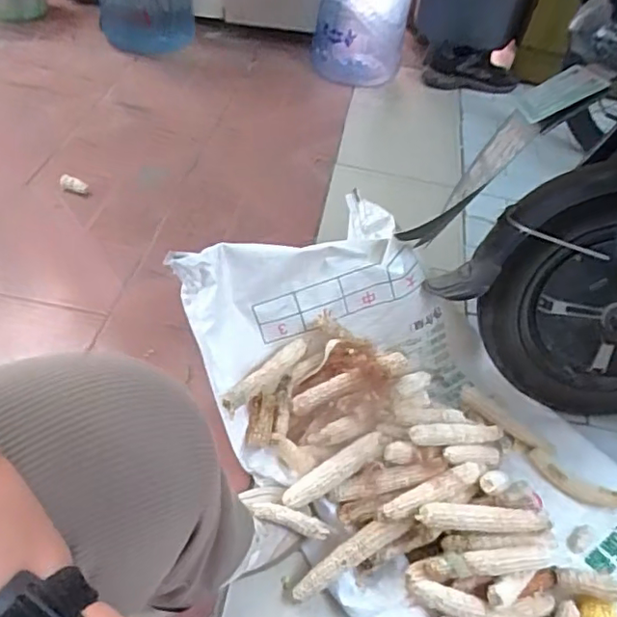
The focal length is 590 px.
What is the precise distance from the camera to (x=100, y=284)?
1042 millimetres

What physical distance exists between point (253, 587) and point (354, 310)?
0.405 m

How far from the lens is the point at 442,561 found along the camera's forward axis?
2.192 feet

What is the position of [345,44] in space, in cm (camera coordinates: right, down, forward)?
(9.6, -68.1, 151.4)

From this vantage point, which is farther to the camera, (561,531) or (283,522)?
(561,531)

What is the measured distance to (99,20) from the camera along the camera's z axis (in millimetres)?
1717

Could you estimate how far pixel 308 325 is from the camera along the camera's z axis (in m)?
0.874

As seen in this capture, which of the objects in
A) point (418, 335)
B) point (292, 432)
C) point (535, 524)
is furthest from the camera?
point (418, 335)

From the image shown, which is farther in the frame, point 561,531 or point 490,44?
point 490,44

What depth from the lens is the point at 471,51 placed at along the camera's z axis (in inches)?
62.44

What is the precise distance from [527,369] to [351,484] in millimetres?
369

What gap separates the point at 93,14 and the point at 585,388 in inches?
62.10

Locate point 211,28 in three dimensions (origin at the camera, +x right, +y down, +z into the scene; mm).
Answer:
(-285, -824, 1726)

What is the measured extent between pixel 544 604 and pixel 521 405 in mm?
298

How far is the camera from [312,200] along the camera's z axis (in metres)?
1.399

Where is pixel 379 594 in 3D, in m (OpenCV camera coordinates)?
(0.085, 0.342, 0.702)

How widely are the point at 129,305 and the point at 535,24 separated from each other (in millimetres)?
1282

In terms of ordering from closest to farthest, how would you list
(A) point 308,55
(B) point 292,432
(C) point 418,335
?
1. (B) point 292,432
2. (C) point 418,335
3. (A) point 308,55

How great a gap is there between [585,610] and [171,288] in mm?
782

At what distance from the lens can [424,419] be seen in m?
0.761

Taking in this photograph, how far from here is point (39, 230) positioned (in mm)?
1115

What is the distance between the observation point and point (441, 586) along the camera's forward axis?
25.56 inches
